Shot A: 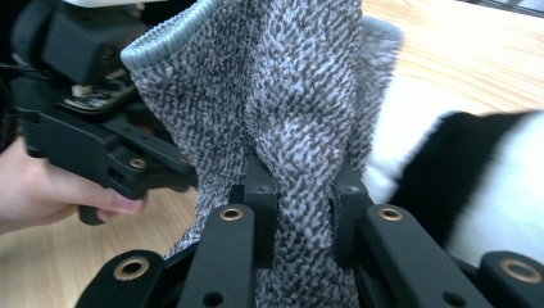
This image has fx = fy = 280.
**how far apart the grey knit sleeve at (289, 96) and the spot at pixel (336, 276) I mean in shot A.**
0.053 metres

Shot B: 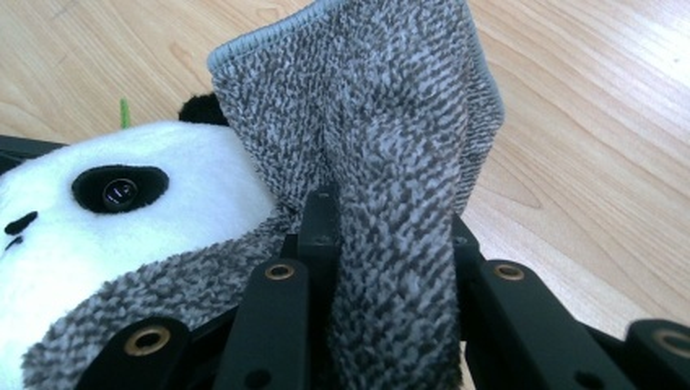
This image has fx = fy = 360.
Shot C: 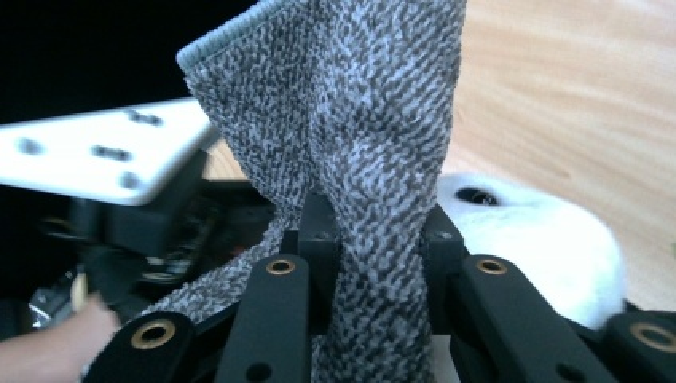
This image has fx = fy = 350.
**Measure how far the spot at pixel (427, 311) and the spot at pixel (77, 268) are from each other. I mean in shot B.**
0.083 metres

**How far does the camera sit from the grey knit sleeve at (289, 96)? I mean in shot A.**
0.079 metres

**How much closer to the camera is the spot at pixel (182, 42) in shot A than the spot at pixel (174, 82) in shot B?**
0.150 metres

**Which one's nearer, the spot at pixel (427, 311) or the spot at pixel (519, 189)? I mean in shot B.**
the spot at pixel (427, 311)

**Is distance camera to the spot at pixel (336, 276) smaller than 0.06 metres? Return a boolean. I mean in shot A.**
false

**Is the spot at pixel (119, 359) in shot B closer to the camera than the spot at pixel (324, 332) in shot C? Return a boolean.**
true

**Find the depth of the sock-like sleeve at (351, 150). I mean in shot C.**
0.082 metres

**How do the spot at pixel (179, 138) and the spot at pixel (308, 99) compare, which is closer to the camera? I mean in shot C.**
the spot at pixel (308, 99)

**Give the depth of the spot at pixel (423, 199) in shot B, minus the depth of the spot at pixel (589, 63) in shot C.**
-0.202 metres

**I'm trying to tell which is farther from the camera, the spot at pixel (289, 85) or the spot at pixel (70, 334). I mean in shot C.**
the spot at pixel (70, 334)

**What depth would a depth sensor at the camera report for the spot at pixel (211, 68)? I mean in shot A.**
0.086 metres

